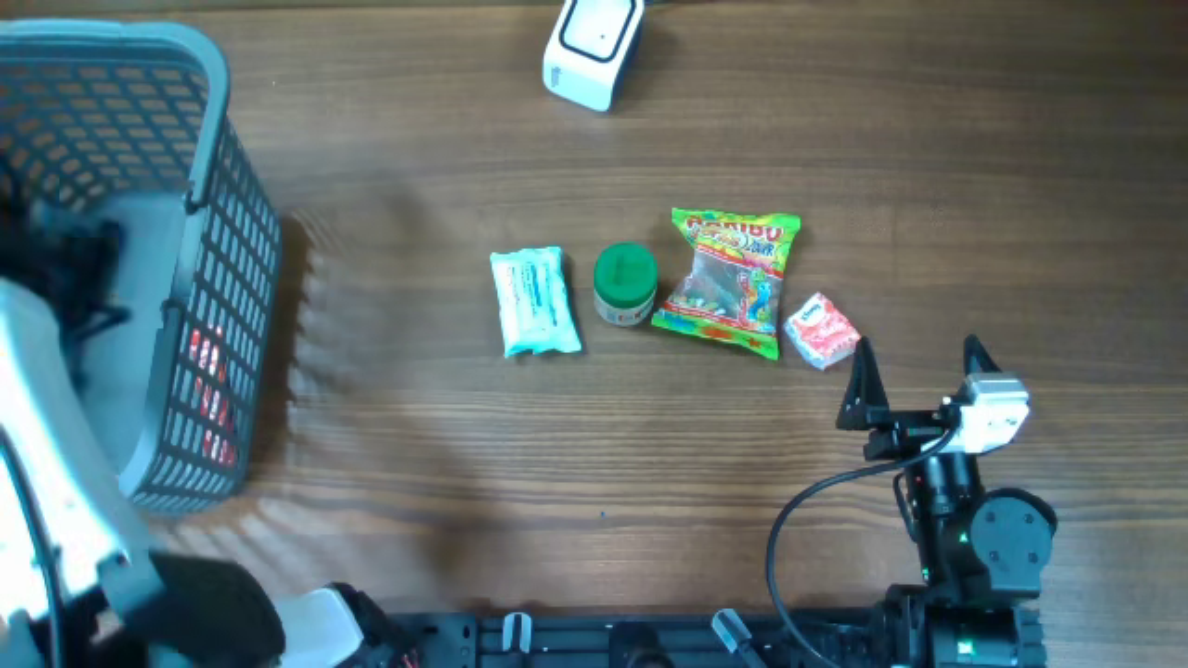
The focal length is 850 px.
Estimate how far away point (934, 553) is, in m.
0.66
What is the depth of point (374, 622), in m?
0.70
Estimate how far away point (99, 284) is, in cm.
62.5
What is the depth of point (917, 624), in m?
0.64
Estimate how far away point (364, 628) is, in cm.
69.3
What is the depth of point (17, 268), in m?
0.47
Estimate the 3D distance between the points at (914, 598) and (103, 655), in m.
0.55
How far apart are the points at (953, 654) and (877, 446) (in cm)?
16.7
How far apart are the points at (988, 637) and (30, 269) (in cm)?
68.3
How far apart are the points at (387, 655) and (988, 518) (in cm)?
50.1
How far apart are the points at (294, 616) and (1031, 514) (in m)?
0.52
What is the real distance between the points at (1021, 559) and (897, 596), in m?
0.16
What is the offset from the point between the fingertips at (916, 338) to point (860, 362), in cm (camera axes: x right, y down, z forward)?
-5.1, 2.1, -0.7
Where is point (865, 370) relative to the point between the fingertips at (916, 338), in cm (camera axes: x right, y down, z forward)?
-5.5, 2.6, -3.5
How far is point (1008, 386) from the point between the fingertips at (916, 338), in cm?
8.4
